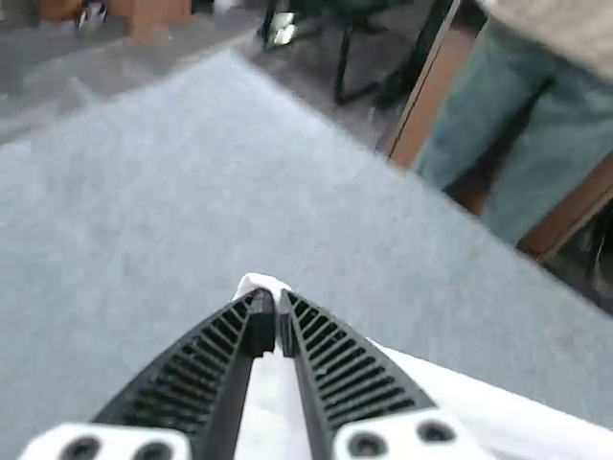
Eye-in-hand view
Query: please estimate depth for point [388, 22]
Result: 216.5 cm
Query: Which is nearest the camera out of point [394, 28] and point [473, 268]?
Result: Point [473, 268]
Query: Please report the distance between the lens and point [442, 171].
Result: 102.9 cm
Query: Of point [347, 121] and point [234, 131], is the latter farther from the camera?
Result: No
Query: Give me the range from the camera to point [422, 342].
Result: 37.9 cm
